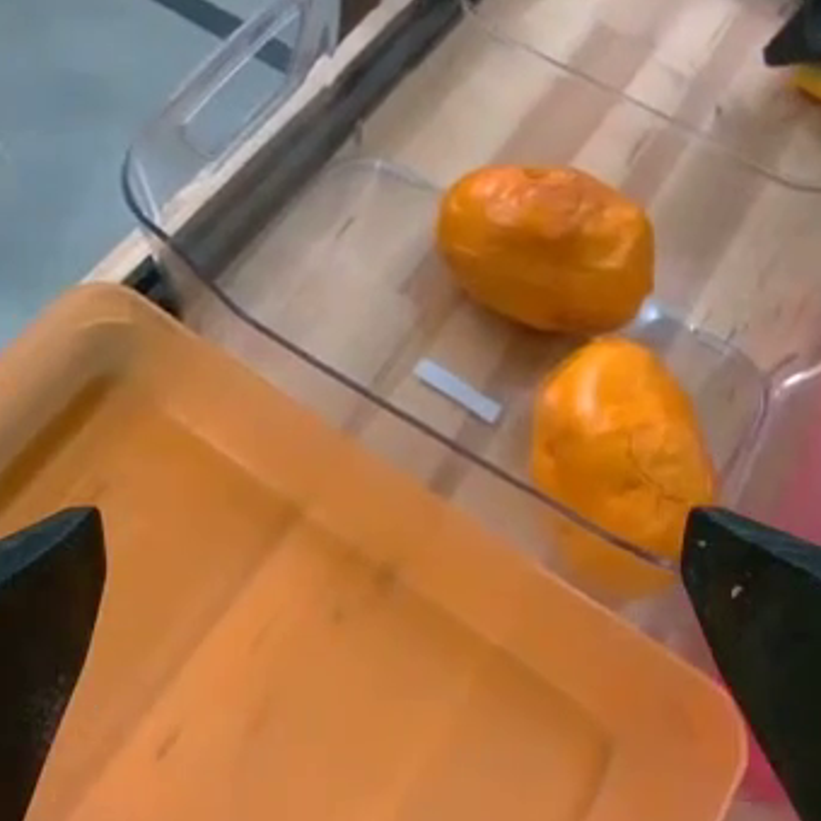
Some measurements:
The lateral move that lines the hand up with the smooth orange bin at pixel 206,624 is 5.6 cm to the left.
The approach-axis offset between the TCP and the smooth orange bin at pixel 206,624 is 14.5 cm.
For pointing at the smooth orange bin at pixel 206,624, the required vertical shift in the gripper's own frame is down.
